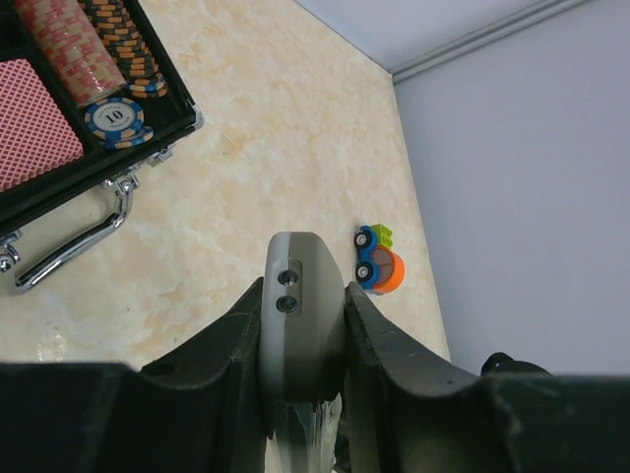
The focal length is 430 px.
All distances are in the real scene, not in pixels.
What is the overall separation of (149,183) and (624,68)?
2.714 feet

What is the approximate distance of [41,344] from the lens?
256 mm

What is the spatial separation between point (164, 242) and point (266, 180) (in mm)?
162

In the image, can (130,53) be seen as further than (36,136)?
Yes

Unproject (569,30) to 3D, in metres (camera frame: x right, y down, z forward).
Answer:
(0.472, -0.383, 0.791)

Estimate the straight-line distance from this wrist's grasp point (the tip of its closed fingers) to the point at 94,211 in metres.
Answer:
0.220

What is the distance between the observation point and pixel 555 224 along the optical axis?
0.810m

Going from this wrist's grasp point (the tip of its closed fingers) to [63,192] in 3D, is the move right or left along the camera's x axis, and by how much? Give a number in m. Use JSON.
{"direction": "left", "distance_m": 0.148}

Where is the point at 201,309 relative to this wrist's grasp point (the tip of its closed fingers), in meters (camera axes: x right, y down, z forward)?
(-0.095, 0.044, 0.215)

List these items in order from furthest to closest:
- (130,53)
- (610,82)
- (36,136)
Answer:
1. (610,82)
2. (130,53)
3. (36,136)

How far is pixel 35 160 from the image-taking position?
252mm

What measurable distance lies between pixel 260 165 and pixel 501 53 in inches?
25.47

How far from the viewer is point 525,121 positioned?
835 millimetres

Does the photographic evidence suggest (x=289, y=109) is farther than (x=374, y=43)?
No

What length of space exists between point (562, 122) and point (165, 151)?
0.764 meters

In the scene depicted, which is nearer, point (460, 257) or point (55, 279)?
point (55, 279)

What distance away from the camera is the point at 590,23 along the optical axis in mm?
774

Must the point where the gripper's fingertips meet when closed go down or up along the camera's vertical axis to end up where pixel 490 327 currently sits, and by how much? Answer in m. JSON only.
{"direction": "down", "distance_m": 0.168}

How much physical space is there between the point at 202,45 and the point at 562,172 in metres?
0.693

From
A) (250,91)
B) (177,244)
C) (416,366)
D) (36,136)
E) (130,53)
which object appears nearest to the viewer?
(416,366)

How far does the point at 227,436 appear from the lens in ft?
0.209

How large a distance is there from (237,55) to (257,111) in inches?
2.61

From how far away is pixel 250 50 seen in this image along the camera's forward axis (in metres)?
0.504

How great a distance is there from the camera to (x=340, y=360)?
0.110m

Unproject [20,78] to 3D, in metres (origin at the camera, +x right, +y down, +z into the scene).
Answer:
(-0.181, -0.097, 0.254)

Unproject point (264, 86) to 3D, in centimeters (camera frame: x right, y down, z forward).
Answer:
(-6.2, -18.2, 51.3)

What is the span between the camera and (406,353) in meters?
0.085
